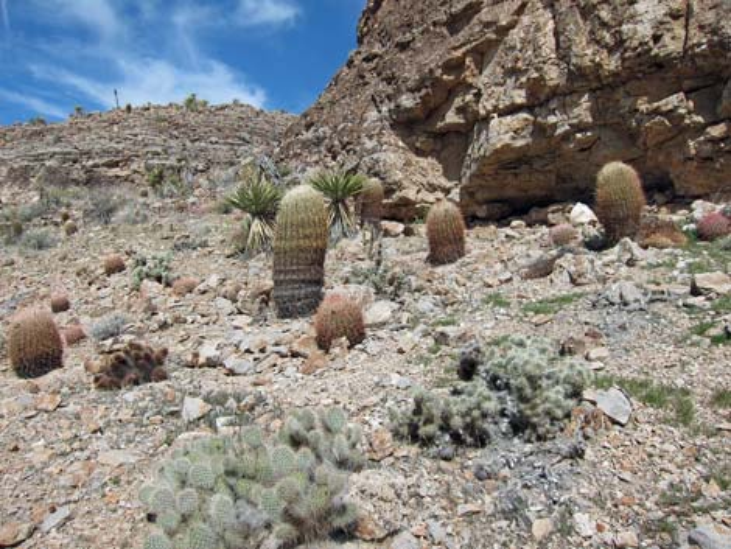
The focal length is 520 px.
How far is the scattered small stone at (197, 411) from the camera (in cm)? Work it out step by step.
Edge pixels: (181, 408), (210, 408)
True span ≈ 23.7 cm
Span in pixels = 210 - 181 = 29 px
Depth = focal length · true span / span in pixels = 520 · 23.7 / 29 = 425.0 cm
